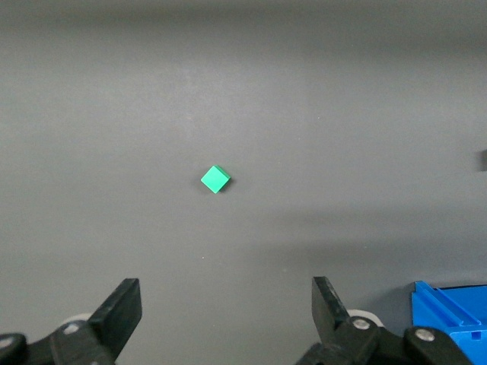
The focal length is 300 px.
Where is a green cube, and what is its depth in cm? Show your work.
Pixel: (216, 179)
Endpoints: (207, 188), (224, 170)
Size in pixels = sqrt((224 - 207)^2 + (188 - 170)^2) = 25 px
True size ≈ 4.3 cm
Depth = focal length * true size / size in pixels = 300 * 4.3 / 25 = 51.6 cm
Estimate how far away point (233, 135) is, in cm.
54.2
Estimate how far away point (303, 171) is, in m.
0.542
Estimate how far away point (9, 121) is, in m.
0.560
